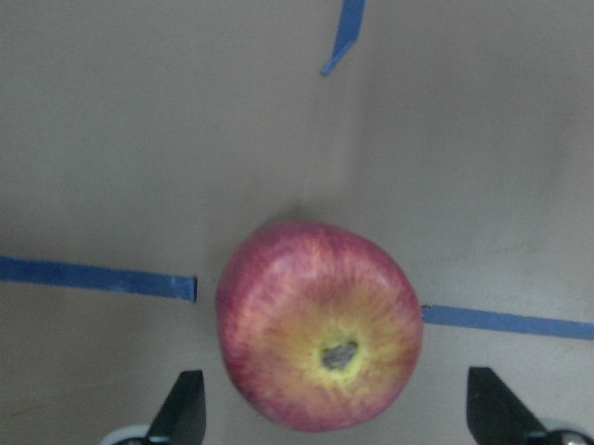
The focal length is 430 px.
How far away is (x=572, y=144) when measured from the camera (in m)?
0.219

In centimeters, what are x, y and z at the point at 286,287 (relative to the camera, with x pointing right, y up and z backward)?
(-0.4, -2.1, -14.2)

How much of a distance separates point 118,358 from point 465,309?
169mm

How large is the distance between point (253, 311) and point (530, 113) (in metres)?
0.167

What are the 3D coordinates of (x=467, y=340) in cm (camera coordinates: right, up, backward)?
(8.8, -6.1, -22.6)

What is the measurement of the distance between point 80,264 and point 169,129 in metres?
0.067

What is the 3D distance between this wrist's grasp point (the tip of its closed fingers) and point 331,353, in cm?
2.0

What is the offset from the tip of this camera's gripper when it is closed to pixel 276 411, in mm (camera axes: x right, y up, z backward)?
(-21, -8, 10)

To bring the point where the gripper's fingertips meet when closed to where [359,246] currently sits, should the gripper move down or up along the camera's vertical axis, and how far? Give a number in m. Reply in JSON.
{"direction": "up", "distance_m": 0.050}

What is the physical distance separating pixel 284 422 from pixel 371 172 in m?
0.112

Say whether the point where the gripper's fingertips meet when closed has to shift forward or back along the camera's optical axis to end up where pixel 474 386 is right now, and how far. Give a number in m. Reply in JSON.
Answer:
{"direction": "back", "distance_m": 0.024}

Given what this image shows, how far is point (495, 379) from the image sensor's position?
0.133 meters

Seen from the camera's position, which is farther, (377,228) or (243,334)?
(377,228)

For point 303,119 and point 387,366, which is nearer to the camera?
point 387,366

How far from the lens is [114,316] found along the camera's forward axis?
7.27 inches

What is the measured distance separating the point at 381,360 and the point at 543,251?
0.129 metres

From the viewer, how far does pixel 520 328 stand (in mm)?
232

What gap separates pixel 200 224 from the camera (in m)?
0.186

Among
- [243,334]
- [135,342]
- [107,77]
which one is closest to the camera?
[243,334]

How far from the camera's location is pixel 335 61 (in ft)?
0.609

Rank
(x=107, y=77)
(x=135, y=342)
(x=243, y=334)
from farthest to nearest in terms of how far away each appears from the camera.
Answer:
(x=135, y=342) → (x=107, y=77) → (x=243, y=334)

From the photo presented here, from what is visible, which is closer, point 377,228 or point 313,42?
point 313,42

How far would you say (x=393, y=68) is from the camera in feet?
0.630

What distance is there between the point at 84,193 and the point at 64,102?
3.6 centimetres

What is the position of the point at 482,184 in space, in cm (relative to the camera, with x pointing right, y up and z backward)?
(9.0, 1.9, -21.2)

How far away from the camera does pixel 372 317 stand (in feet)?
0.485

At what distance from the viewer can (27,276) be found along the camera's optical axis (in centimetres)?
17.4
